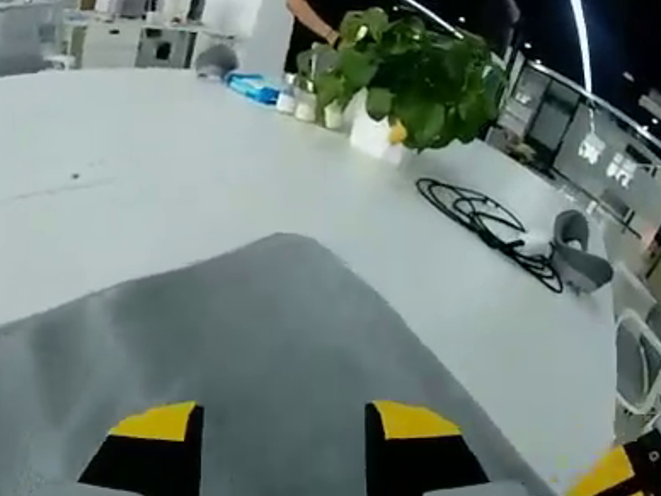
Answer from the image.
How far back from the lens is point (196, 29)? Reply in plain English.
Close to 2367 mm.

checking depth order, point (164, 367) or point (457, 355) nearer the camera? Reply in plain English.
Point (164, 367), it seems.

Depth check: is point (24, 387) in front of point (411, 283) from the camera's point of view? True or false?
True.

